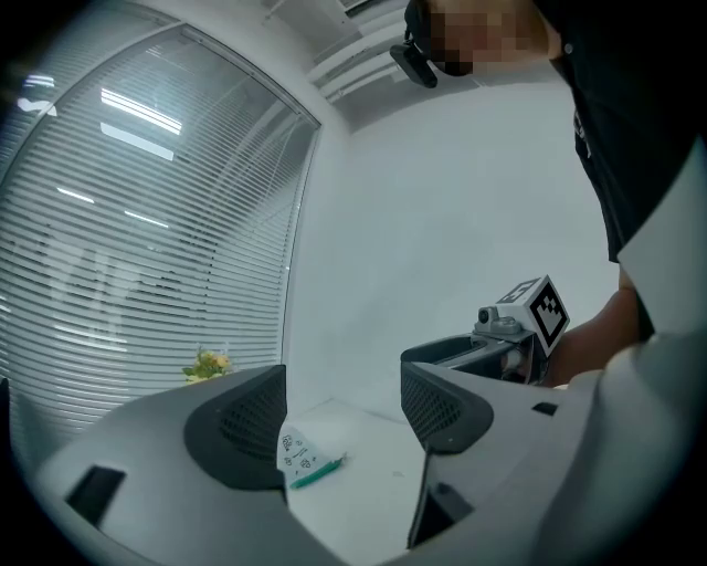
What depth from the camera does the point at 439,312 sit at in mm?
573

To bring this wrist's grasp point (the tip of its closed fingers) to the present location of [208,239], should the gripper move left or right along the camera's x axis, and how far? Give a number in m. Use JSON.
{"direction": "left", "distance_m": 0.463}

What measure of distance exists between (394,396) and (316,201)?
976 mm

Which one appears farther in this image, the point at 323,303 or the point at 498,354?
the point at 323,303

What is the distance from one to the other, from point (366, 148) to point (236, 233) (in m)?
1.053

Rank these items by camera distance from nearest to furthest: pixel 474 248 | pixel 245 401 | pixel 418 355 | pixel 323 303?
pixel 245 401 → pixel 418 355 → pixel 474 248 → pixel 323 303

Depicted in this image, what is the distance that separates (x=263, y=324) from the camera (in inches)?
22.17

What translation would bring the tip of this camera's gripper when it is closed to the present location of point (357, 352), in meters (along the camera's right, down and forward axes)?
(0.013, 0.264, 0.628)

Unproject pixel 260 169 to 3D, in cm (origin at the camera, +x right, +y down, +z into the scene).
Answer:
(-39.0, -48.1, 56.7)

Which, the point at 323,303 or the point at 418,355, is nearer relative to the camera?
the point at 418,355

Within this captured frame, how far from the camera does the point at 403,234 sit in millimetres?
717

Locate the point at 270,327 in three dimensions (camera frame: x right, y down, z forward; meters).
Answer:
(-0.314, 0.168, 0.583)

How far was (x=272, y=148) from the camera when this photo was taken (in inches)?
23.93

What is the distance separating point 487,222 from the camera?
1.693 feet

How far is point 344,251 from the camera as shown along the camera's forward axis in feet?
2.959

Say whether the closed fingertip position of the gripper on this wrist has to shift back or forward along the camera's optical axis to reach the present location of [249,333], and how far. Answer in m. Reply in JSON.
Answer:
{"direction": "forward", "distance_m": 0.403}

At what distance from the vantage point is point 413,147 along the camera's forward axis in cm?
77.1

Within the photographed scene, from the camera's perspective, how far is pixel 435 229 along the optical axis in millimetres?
635

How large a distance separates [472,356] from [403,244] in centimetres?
64.0

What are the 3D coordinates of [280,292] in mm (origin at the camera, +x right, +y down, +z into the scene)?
(-291, 35, 634)

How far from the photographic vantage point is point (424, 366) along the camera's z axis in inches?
3.04

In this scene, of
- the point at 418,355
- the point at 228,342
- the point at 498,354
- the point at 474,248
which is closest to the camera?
the point at 498,354

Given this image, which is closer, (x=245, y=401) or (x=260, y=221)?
(x=245, y=401)

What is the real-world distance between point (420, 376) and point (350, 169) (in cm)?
127.3

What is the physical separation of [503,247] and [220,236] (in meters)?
0.976

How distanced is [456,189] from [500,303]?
675 millimetres

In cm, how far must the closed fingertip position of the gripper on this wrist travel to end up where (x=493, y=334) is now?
16.4
